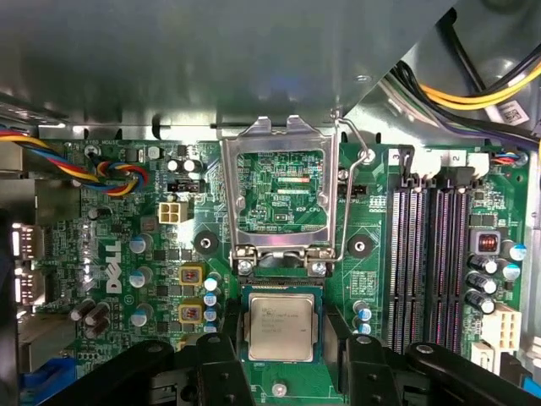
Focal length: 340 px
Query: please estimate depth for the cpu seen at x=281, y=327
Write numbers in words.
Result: Six inches
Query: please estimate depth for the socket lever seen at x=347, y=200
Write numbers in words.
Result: Six inches
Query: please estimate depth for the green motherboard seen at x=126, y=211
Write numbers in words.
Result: Six inches
